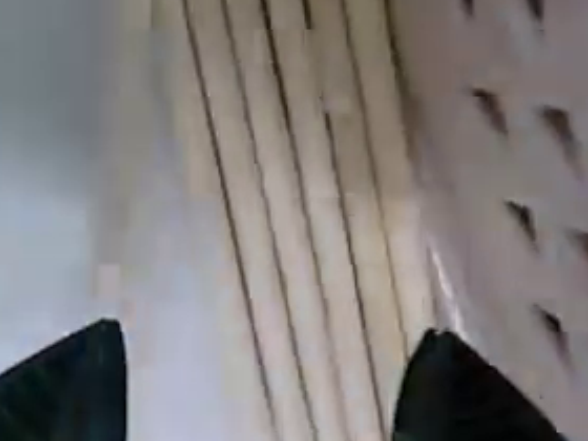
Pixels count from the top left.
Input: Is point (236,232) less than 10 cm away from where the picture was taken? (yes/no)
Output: no
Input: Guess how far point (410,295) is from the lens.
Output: roughly 17.3 cm
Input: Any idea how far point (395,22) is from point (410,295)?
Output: roughly 4.8 cm
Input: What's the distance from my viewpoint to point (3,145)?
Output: roughly 14.9 cm
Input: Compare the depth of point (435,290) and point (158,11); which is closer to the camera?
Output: point (158,11)
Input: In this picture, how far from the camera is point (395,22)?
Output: roughly 16.0 cm
